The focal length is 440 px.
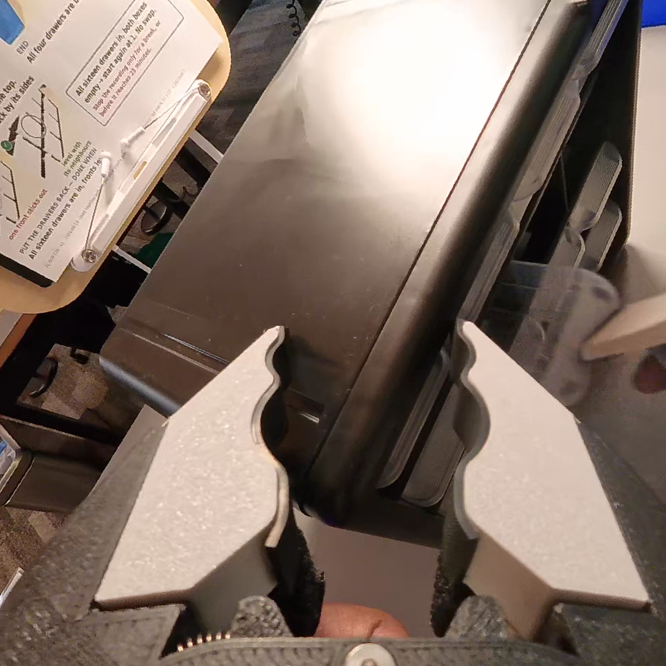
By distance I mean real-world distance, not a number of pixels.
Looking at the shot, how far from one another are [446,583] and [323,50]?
1.039ft

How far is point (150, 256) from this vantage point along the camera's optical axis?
2.009 metres

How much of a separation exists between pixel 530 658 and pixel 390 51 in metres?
0.232

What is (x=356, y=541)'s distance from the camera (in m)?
0.327

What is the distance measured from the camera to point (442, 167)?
159mm

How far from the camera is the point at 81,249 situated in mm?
425

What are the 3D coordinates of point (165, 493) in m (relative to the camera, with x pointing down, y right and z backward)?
(0.029, -0.029, -0.078)

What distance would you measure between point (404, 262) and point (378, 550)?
0.253 meters

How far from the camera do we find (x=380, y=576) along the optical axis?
30.4cm

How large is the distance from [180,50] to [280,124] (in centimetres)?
29.3

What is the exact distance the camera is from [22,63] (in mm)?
388

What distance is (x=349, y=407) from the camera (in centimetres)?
13.1

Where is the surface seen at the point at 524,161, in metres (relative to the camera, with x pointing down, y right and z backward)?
(-0.059, 0.068, -0.155)

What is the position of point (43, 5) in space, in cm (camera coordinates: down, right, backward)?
(-25.0, -22.1, -39.0)

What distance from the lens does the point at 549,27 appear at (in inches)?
6.43

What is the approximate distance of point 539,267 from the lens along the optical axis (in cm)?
20.4

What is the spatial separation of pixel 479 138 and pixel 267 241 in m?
0.090
